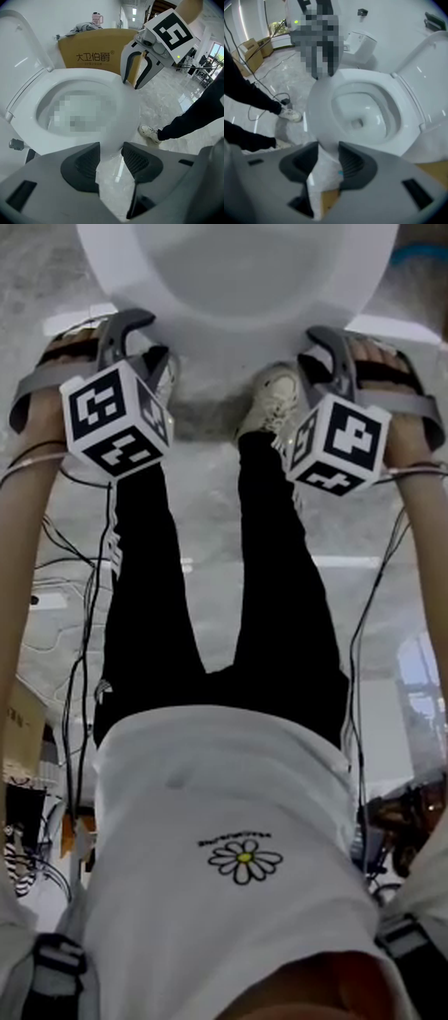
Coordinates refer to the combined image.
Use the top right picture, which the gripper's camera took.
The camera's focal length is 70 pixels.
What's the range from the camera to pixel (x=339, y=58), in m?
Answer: 0.142 meters
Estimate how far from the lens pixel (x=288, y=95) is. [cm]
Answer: 61.4 centimeters
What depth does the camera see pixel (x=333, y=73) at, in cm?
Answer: 17.1 centimeters
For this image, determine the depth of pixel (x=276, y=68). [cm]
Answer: 75.2 centimeters
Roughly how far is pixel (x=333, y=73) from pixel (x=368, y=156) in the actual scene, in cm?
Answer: 19.5 centimeters
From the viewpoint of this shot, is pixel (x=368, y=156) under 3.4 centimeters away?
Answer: No
